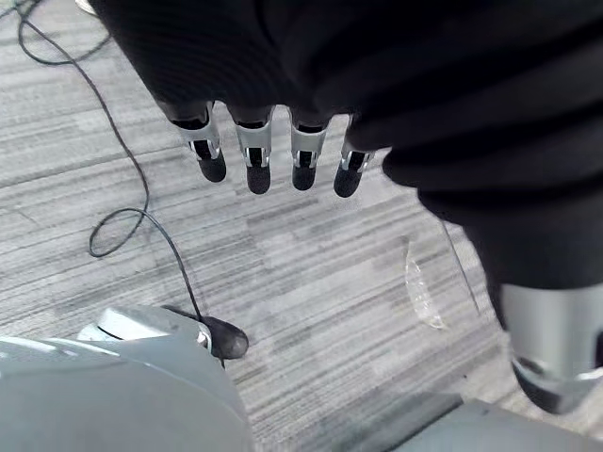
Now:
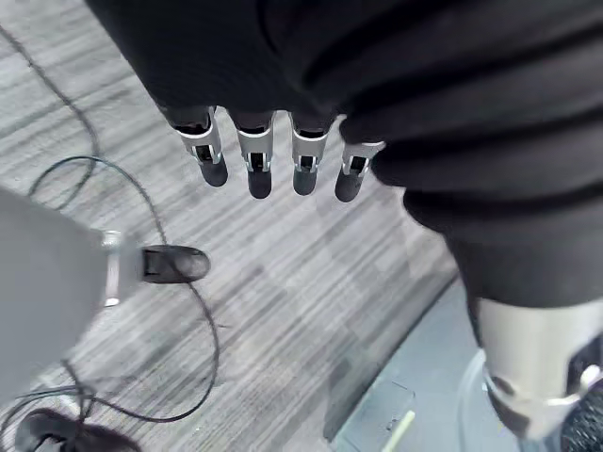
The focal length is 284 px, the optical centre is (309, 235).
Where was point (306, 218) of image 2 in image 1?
[308, 295]
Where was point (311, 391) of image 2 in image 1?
out of view
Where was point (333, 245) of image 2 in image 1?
[328, 329]
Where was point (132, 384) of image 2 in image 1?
hidden
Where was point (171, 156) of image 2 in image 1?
[201, 215]
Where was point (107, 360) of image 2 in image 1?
hidden
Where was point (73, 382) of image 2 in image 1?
hidden
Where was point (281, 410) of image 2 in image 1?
out of view
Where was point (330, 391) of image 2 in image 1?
out of view
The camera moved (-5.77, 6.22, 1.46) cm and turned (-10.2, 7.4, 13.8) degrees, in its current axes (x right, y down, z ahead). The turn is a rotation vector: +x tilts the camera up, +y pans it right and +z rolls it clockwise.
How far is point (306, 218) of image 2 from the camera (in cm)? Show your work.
In image 1: (308, 295)
Lens distortion: small
Without the rotation = (308, 295) rotated by (10.2, -7.4, -13.8) degrees = (280, 247)
Disparity in y = 247 - 218 = 29 px
Pixels from centre = 247 - 235 = 12 px
Depth = (focal length · move down - pixels from centre · move ahead) / disparity = (284 · 6.22 - 12 · 1.46) / 29 = (1766.48 - 17.52) / 29 = 1748.96 / 29 = 60.3 cm
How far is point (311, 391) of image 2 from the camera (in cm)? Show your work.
In image 1: out of view, so can't triangulate
Depth by eye ≈ 57.7 cm
